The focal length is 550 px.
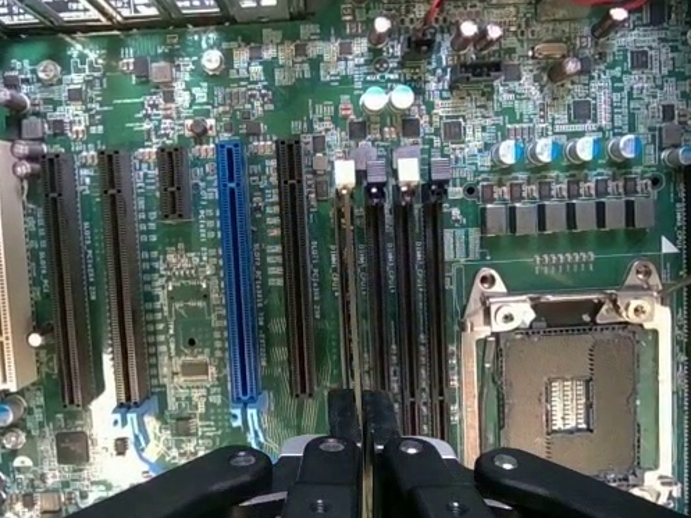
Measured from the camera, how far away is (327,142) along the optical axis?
195 mm

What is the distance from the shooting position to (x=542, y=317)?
200mm

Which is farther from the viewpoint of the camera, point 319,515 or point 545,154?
point 545,154

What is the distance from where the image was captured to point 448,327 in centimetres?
20.1

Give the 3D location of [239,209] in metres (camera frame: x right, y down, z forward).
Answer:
(-0.036, -0.017, 0.186)

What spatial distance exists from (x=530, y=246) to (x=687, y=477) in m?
0.106

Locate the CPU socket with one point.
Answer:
(563, 395)

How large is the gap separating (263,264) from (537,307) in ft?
0.327

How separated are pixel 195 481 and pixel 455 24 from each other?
16.9 centimetres

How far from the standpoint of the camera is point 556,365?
0.664 feet

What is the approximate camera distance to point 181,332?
0.649 ft

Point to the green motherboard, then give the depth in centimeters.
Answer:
(185, 317), 19.7 centimeters

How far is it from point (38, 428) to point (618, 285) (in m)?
0.220

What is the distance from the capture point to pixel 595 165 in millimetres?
199

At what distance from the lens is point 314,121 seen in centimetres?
19.4

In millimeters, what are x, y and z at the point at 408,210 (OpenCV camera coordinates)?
(22, -17, 193)

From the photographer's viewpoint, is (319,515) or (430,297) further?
(430,297)

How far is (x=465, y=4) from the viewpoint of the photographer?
0.631 ft

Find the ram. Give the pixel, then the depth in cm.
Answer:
(349, 296), 19.7 cm
